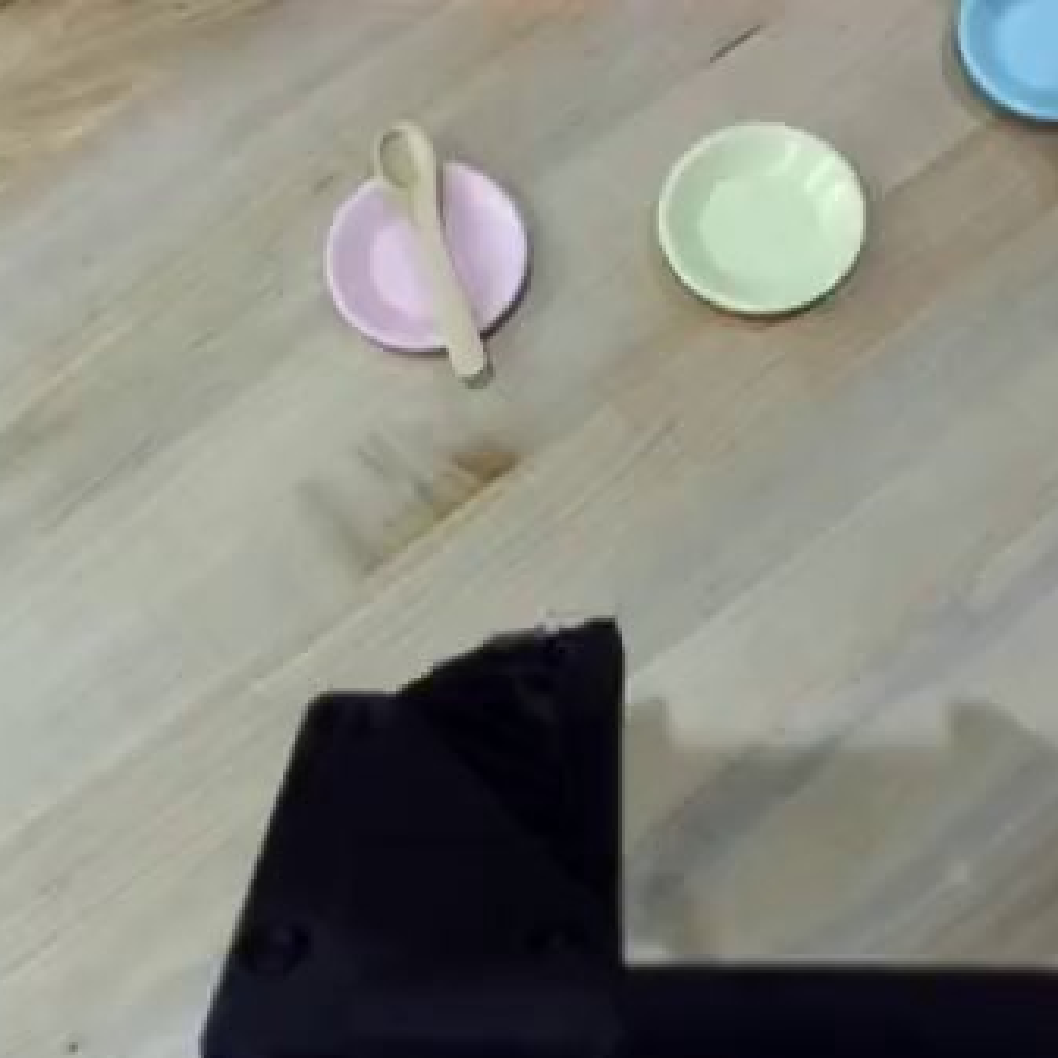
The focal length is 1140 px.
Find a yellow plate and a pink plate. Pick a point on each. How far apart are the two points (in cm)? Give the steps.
Yellow plate: pixel (764, 189), depth: about 44.9 cm
Pink plate: pixel (372, 262), depth: about 45.0 cm
Offset across the image: about 15.7 cm
Depth offset = 45.0 - 44.9 = 0.1 cm
Total distance = sqrt(offset across the image^2 + depth offset^2) = sqrt(15.7^2 + 0.1^2) = 15.7 cm
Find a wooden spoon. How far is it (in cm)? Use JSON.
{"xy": [406, 158], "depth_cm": 46.2}
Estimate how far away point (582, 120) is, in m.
0.463
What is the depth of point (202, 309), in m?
0.454
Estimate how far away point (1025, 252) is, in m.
0.441
